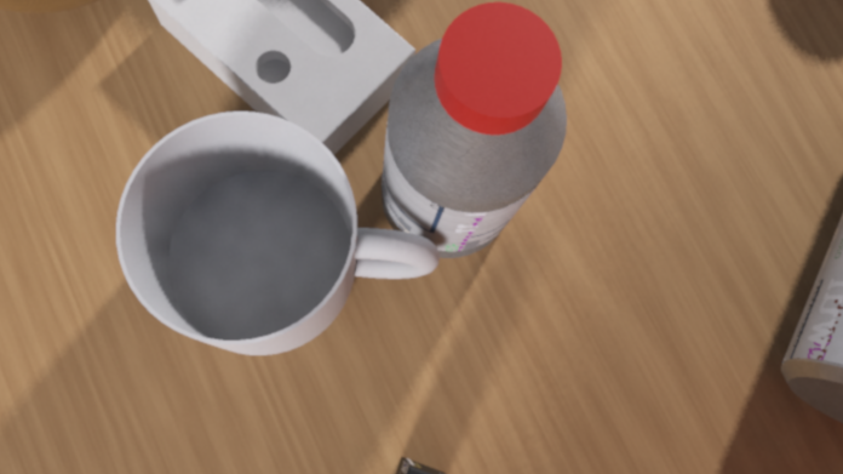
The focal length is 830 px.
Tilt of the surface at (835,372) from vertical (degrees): 22°
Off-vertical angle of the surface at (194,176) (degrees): 1°
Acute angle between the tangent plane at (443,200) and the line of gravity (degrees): 1°
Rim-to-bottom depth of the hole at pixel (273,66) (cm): 0.8 cm
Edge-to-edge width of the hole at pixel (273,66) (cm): 1.3 cm
